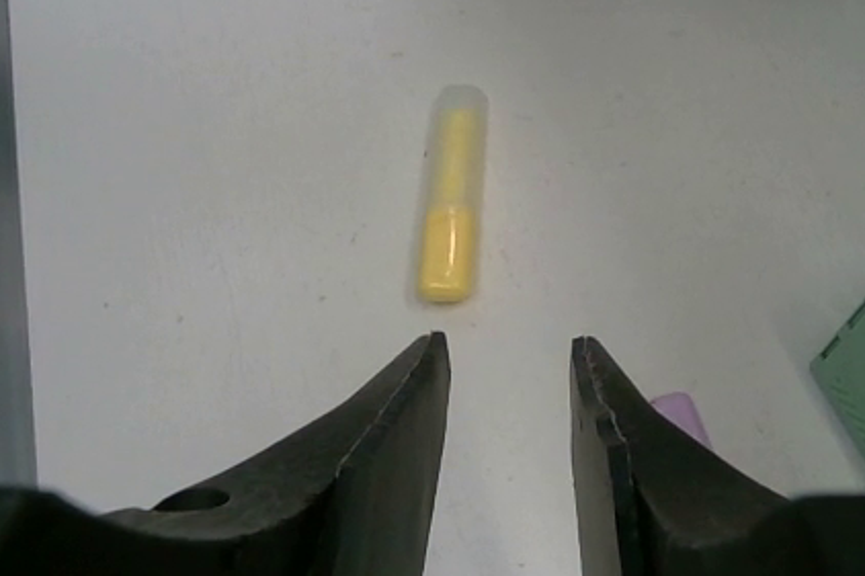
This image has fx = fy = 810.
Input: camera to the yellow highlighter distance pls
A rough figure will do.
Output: 37 centimetres
